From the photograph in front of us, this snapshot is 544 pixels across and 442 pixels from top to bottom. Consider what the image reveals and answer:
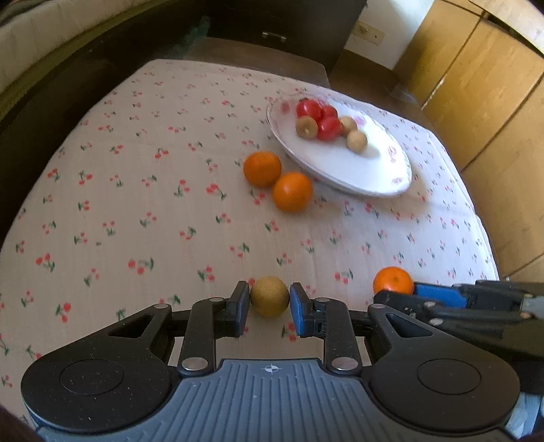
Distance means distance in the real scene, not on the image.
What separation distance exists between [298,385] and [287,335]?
0.384 feet

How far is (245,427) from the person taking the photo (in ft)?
0.132

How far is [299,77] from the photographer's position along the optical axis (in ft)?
1.300

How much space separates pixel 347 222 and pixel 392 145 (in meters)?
0.148

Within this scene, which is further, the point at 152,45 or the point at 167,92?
the point at 152,45

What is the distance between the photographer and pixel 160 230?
6.99 inches

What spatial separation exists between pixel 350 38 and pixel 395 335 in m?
1.469

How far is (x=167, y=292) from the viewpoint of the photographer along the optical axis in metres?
0.156

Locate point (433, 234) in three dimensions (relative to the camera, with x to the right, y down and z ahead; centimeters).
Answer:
(19.9, 0.5, 26.6)

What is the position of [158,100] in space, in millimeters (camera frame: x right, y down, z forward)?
(-137, -158, 259)

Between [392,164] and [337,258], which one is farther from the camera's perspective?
[392,164]

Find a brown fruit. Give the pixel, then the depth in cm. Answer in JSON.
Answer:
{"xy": [269, 296], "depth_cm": 14.2}

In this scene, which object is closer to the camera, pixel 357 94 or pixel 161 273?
pixel 161 273

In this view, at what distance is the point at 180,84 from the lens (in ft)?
0.965

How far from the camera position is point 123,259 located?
156 millimetres

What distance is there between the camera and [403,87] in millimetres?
1063

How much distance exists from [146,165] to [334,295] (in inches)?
7.71

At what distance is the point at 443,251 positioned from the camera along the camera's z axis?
0.841ft
